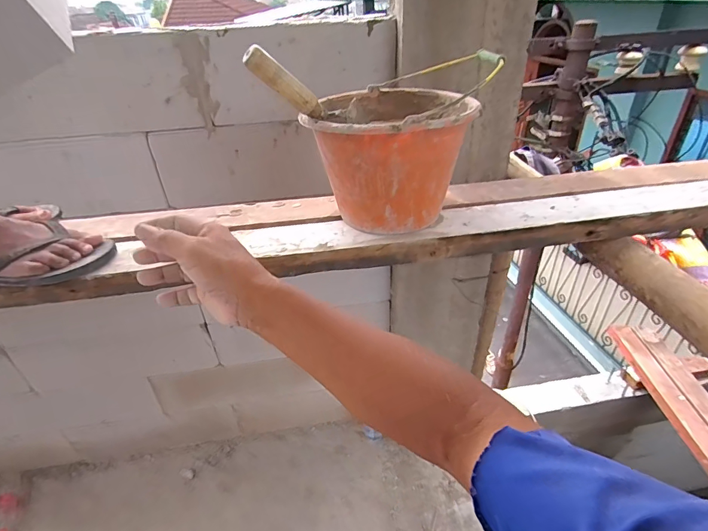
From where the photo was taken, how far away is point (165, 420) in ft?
4.962

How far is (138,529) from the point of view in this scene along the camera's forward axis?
1.344 meters

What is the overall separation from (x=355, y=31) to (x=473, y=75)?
0.287 m

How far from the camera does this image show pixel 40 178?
94.8 centimetres

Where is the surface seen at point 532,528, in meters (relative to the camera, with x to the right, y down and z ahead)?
(0.109, 0.161, 0.243)

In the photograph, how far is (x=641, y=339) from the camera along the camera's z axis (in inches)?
77.92

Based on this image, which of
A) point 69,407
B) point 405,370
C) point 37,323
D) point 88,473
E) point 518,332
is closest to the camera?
point 405,370

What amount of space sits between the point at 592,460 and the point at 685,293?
513 millimetres

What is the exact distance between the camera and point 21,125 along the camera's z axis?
2.927 ft

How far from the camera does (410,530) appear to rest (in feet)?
4.230

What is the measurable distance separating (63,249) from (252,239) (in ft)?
0.941

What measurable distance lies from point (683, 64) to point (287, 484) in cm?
241.7

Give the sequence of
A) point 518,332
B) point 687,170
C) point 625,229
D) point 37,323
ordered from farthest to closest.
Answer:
point 518,332 → point 37,323 → point 687,170 → point 625,229

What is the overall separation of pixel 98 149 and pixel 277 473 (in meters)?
1.219

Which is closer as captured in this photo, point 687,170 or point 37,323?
point 687,170

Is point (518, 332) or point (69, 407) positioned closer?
point (69, 407)

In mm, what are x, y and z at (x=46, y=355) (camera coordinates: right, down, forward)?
(-998, 292, 1305)

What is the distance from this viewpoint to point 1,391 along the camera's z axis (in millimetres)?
1325

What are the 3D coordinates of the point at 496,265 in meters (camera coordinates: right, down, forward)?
(0.470, -0.001, 1.310)

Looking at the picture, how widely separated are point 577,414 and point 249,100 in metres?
1.813

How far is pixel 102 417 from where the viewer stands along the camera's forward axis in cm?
148.9

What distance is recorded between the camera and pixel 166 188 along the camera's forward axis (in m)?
1.009

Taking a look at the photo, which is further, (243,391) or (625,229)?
(243,391)
